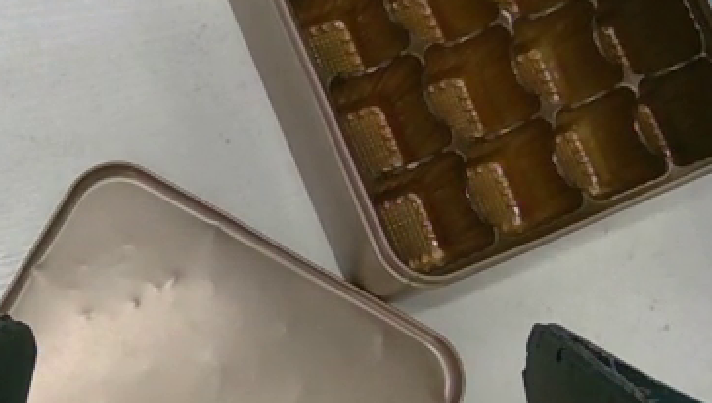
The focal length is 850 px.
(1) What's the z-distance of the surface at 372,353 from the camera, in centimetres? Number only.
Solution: 36.1
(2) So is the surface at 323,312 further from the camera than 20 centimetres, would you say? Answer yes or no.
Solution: yes
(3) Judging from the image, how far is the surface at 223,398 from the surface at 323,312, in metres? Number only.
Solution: 0.056
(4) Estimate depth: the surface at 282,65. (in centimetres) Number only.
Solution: 34.8
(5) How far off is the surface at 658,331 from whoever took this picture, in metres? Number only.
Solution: 0.402
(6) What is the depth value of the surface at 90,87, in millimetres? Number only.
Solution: 359
